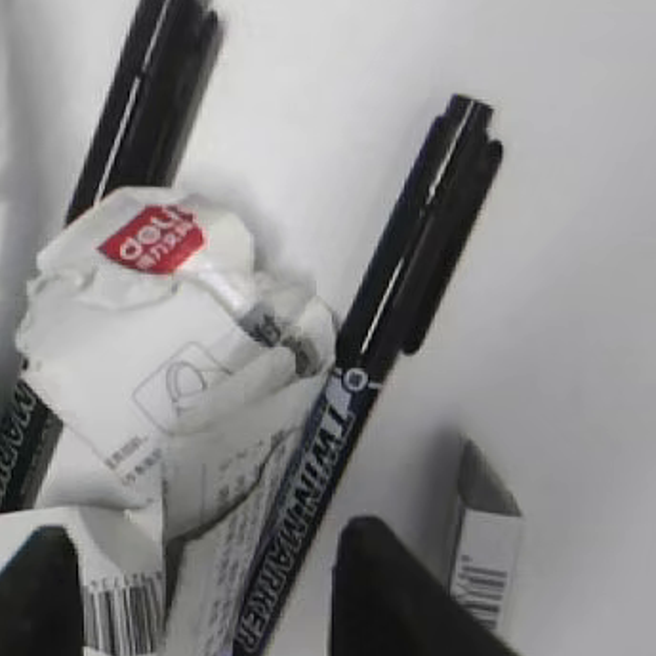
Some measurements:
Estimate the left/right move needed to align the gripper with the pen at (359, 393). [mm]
Approximately 27 millimeters right.
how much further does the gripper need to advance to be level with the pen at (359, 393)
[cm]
About 5 centimeters.
